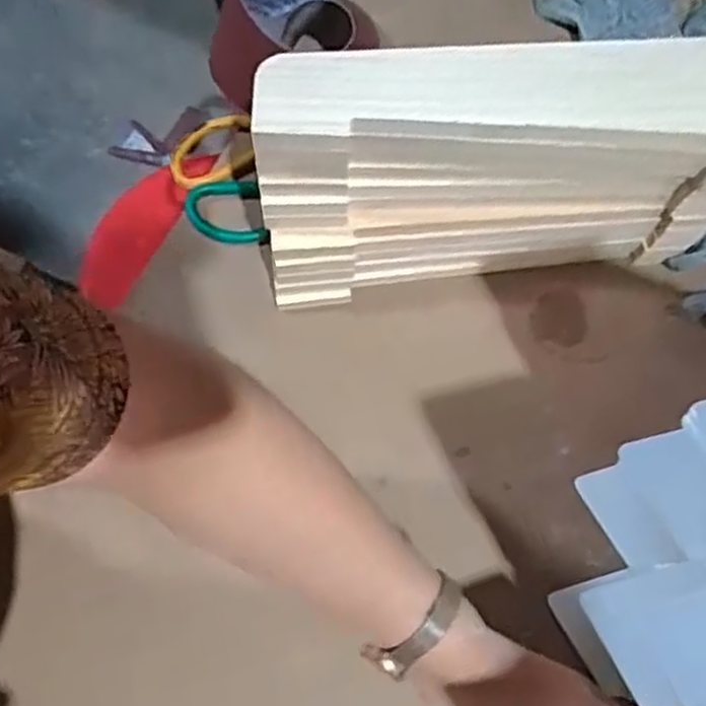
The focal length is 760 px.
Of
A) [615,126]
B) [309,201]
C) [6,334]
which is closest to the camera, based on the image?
[6,334]

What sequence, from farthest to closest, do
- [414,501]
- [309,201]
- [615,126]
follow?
[414,501] → [309,201] → [615,126]

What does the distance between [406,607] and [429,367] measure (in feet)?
0.659

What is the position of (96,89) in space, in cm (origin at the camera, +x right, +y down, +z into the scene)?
(-51.0, -52.6, 152.5)

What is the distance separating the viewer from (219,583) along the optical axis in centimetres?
51.3

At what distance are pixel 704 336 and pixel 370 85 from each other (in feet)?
1.055

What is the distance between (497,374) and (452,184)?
0.489 feet

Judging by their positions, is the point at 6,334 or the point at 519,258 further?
the point at 519,258

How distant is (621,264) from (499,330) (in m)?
0.111

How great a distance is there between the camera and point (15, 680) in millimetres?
488

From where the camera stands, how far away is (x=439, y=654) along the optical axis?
0.377 meters

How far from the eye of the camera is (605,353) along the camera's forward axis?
0.545m

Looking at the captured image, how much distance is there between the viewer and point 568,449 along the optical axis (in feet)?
1.725

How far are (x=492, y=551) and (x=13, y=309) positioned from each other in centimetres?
36.0

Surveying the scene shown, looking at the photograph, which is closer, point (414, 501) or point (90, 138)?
point (414, 501)

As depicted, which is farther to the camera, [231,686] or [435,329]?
[435,329]

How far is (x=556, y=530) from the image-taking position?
512mm

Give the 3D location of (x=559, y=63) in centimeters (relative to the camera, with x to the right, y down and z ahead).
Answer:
(11.7, -16.4, 42.1)

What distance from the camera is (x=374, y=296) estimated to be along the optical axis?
55.3 cm

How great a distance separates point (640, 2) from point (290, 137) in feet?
1.347

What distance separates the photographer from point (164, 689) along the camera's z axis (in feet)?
1.630

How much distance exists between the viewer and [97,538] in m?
0.511

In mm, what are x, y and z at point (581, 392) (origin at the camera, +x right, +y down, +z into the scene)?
(164, 28, 537)
